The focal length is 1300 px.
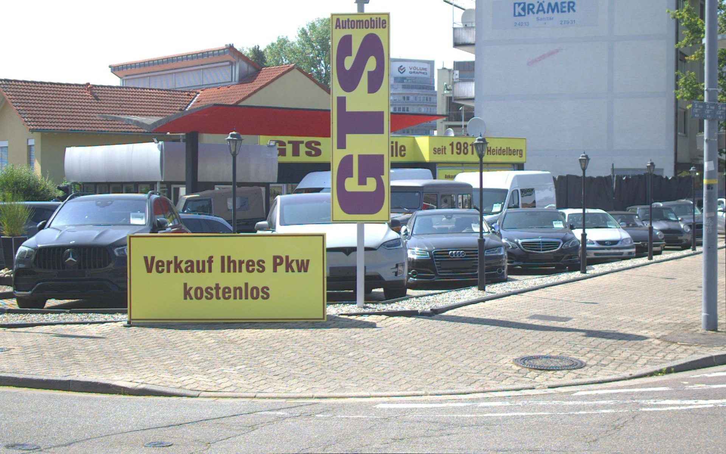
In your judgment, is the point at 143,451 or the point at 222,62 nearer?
the point at 143,451

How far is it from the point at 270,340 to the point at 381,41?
4.13 meters

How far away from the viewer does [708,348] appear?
1359cm

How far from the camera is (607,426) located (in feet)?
31.4

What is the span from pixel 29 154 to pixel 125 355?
43.9 m

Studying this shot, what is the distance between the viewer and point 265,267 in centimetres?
1549

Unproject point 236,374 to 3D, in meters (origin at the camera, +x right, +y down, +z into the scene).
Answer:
(-1.20, 1.45, 12.46)

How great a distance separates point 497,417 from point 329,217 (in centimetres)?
993

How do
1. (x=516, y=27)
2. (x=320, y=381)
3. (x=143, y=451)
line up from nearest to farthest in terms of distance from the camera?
(x=143, y=451) → (x=320, y=381) → (x=516, y=27)

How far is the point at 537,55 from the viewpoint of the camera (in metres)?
65.0

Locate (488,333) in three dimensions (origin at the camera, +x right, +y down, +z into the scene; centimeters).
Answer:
(144, 125, 1459)

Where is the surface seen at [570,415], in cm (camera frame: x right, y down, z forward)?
(162, 148, 997)

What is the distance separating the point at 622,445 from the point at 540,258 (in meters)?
19.4

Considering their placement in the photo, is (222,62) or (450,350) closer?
(450,350)

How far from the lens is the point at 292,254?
15.5 m

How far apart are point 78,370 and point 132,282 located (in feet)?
18.0

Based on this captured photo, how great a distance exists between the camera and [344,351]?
44.7 ft

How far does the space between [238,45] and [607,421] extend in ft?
166

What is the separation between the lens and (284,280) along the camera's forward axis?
1550cm

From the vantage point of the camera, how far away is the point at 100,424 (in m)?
9.74

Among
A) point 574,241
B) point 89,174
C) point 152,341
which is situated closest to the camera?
point 152,341

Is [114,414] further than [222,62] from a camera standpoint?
No

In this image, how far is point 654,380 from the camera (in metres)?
12.3
